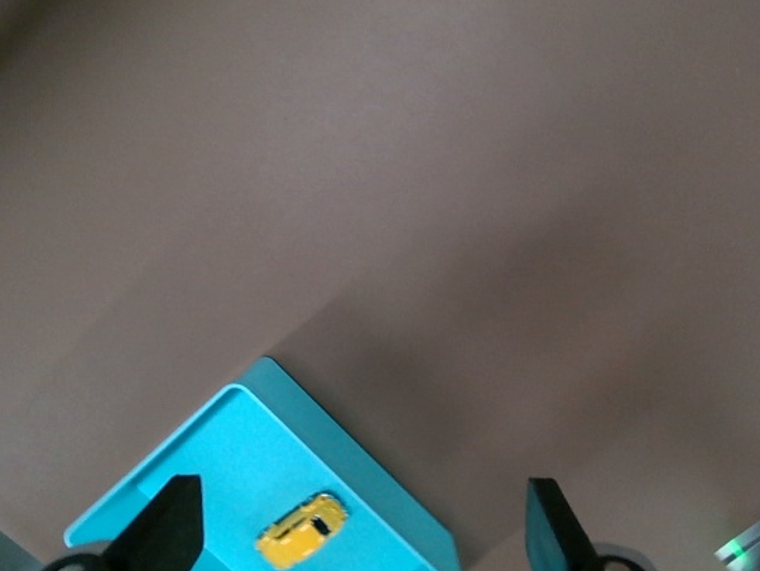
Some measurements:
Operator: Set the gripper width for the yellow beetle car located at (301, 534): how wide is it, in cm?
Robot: It's about 4.7 cm across.
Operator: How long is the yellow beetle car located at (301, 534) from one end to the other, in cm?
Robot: Roughly 9.9 cm.
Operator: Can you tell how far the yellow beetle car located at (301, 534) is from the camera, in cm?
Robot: Roughly 57.1 cm.
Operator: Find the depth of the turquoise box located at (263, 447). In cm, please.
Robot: The camera is 59.1 cm from the turquoise box located at (263, 447).
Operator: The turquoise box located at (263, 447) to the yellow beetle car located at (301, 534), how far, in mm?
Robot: Roughly 99 mm in a straight line.
